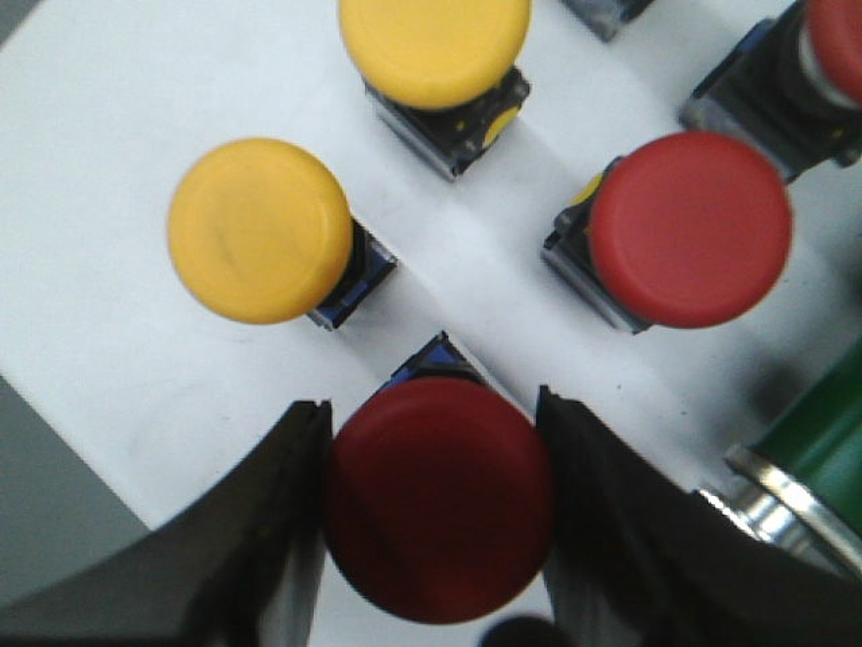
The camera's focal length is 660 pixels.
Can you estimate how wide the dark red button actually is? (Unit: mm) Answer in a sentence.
The real width of the dark red button is roughly 37 millimetres.
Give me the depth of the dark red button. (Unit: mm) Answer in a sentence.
Relative to the camera, the dark red button sits at a depth of 102 millimetres.
